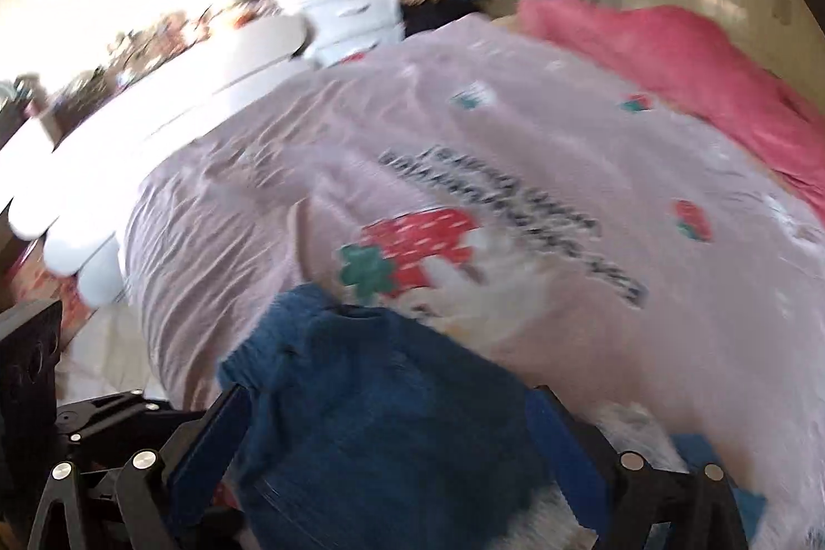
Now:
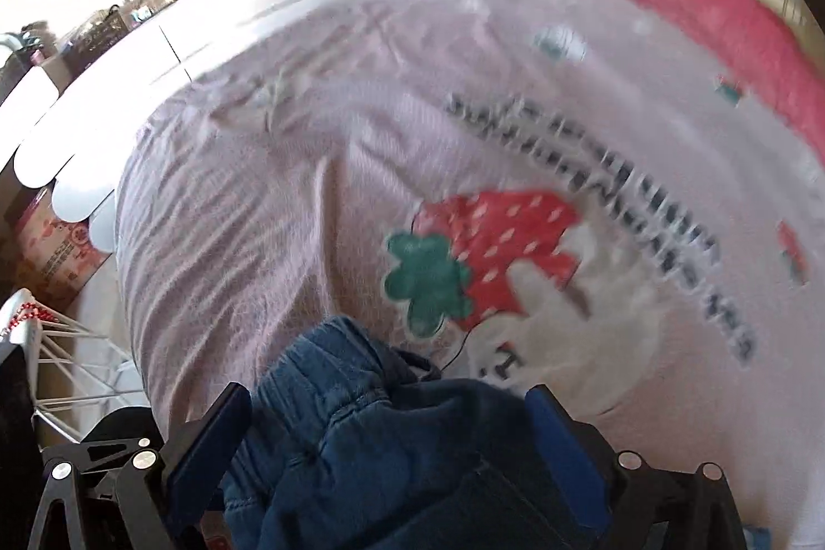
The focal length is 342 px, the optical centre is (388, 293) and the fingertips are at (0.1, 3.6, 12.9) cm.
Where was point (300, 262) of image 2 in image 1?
[281, 269]
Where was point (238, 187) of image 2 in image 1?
[233, 225]
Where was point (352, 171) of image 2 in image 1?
[315, 210]
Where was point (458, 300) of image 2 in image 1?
[387, 282]
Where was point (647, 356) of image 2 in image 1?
[536, 306]
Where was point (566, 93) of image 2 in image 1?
[473, 137]
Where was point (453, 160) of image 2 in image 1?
[386, 196]
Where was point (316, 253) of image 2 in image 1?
[292, 262]
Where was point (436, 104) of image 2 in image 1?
[373, 158]
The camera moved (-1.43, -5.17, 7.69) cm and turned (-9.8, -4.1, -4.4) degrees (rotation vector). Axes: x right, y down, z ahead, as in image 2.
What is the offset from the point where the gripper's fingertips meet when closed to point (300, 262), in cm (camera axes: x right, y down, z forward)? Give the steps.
Match in image 1: (281, 269)
Lens distortion: small
Without the rotation = (281, 269) rotated by (9.8, 4.1, 4.4) degrees = (309, 203)
Parallax in y = 203 - 262 = -59 px
Pixels from centre = 203 - 293 = -90 px
Depth = (focal length * move down - pixels from centre * move ahead) / parallax = (342 * (-5.17) - (-90) * 7.69) / (-59) = (-1768.14 - (-692.1)) / (-59) = -1076.04 / (-59) = 18.2 cm
Right of the camera ≈ -4.9 cm
Down from the camera ≈ -1.7 cm
From the fingertips = (right, down, depth) - fingertips = (-4.9, -1.7, 18.2) - (0.1, 3.6, 12.9) = (-5.0, -5.3, 5.3) cm
Would the fingertips close on that exact spot? no
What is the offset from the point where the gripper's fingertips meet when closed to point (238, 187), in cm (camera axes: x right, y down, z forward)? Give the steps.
Match in image 1: (233, 225)
Lens distortion: noticeable, but triangulation still works here
Without the rotation = (233, 225) rotated by (9.8, 4.1, 4.4) degrees = (262, 153)
Parallax in y = 153 - 187 = -34 px
Pixels from centre = 153 - 293 = -140 px
Depth = (focal length * move down - pixels from centre * move ahead) / parallax = (342 * (-5.17) - (-140) * 7.69) / (-34) = (-1768.14 - (-1076.6)) / (-34) = -691.54 / (-34) = 20.3 cm
Right of the camera ≈ -10.0 cm
Down from the camera ≈ -7.0 cm
From the fingertips = (right, down, depth) - fingertips = (-10.0, -7.0, 20.3) - (0.1, 3.6, 12.9) = (-10.1, -10.6, 7.4) cm
Would the fingertips close on that exact spot? no
